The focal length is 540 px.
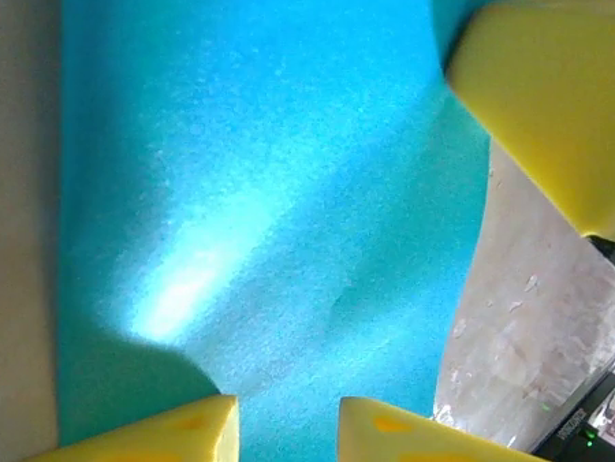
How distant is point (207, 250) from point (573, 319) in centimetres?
24.0

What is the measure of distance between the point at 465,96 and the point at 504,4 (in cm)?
1.6

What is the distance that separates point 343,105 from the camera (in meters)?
0.08

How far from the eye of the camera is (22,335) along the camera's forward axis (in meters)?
0.06

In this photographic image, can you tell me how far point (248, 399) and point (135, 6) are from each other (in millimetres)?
69

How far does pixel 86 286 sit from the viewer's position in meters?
0.06

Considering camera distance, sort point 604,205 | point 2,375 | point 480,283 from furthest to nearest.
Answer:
point 480,283 → point 604,205 → point 2,375

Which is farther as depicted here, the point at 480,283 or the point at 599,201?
the point at 480,283

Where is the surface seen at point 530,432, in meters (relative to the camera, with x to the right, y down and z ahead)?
(0.127, 0.115, 0.310)

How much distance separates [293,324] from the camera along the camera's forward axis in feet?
0.32

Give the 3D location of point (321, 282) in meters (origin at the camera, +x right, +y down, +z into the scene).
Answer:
(0.002, 0.009, 0.097)

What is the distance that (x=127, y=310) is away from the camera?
69mm

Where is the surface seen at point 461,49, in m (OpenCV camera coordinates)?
(0.027, -0.032, 0.095)

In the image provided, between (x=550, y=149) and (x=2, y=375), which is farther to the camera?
(x=550, y=149)

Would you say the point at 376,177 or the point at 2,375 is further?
the point at 376,177

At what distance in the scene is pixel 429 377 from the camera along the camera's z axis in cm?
15.4

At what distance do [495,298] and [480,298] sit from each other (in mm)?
12

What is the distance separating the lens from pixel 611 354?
1.355ft

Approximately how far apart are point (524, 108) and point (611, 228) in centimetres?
2.3

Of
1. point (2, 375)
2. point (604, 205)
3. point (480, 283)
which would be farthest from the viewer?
point (480, 283)

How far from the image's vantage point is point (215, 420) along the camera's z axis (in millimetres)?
80

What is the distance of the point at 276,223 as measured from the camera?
0.272 feet

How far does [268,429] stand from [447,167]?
6.4cm
